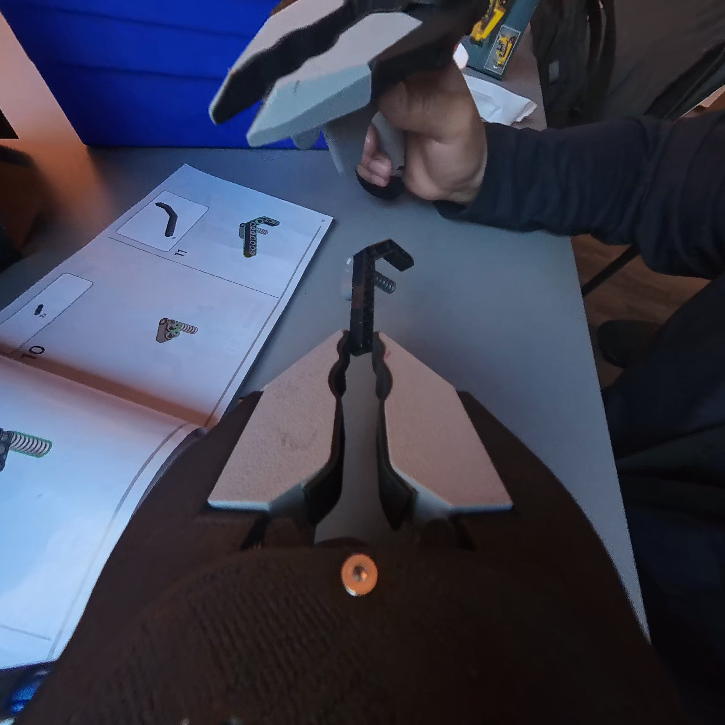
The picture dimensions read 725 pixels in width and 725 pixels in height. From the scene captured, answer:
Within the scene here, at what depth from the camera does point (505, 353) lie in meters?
0.226

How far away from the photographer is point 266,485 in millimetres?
68

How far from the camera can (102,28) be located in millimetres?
186

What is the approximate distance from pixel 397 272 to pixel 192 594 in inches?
8.97

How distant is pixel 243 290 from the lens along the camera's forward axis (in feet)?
0.656

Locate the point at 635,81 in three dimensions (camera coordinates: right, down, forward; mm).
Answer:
(690, -710, 768)

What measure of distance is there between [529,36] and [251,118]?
918 mm

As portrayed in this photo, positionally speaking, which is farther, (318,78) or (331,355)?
(318,78)

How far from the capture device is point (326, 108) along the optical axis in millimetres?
144

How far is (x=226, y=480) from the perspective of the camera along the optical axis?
0.069 meters

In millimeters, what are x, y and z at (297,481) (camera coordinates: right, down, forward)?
(-15, 27, 68)

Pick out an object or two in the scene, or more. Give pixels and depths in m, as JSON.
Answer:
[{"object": "black lego assembly", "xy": [370, 290], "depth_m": 0.142}, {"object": "grey table", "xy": [490, 313], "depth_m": 0.243}, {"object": "open instruction booklet", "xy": [164, 298], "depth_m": 0.184}]

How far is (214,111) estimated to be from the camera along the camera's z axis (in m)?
0.148

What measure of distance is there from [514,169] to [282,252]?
21.2 centimetres

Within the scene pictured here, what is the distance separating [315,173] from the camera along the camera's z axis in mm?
282

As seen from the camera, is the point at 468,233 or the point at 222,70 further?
the point at 468,233

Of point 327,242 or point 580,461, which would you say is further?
point 327,242

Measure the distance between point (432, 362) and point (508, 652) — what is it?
0.172 m
